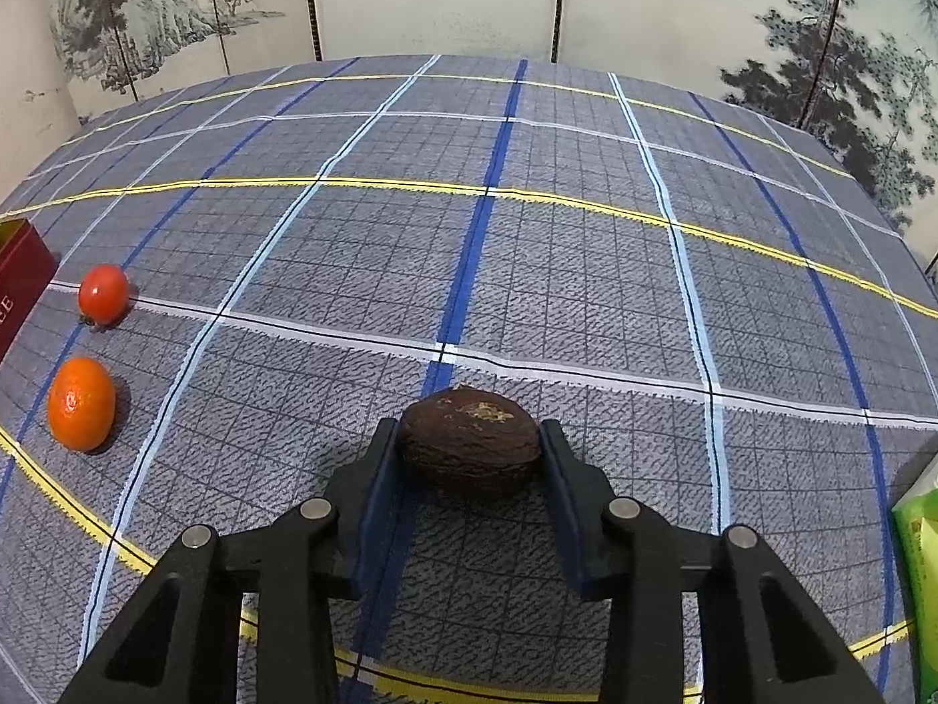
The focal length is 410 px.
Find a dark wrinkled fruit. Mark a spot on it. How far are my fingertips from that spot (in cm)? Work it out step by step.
Where the fingertips would meet: at (471, 439), depth ≈ 12.9 cm
Dark wrinkled fruit: at (468, 440), depth ≈ 10.5 cm
Forward = object depth − fingertip depth = 10.5 − 12.9 = -2.4 cm
Right of the fingertips ≈ -0.1 cm
Down from the fingertips ≈ -0.7 cm
Total distance = √(forward² + right² + down²) = √((-2.4)² + (-0.1)² + (-0.7)²) = 2.5 cm
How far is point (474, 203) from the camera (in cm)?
20.7
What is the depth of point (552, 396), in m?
0.14
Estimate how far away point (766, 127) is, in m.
0.35
